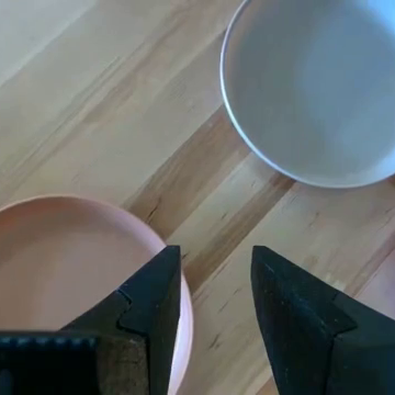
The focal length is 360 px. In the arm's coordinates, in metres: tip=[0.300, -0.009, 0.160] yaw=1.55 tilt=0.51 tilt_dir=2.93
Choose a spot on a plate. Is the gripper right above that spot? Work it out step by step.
Plate: at (44, 276)
Where the gripper would land: (179, 257)
Error right in the image ~ -0.102 m
Error up in the image ~ -0.014 m
Image right, in the arm's axes = (cos(yaw), sin(yaw)) = (cos(1.55), sin(1.55)) = (0.021, 1.000)
Image up, in the arm's axes = (-sin(yaw), cos(yaw)) = (-1.000, 0.021)
Move = error right * image right + error up * image up = -0.102 * (0.021, 1.000) + (-0.014) * (-1.000, 0.021) = (0.012, -0.102) m
Goal = tip + move = (0.300, -0.009) + (0.012, -0.102) = (0.312, -0.111) m
Distance to move = sqrt(0.012**2 + (-0.102)**2) = 0.103 m
Lined up (within 0.02 m)? 0.103 >= 0.02, so no
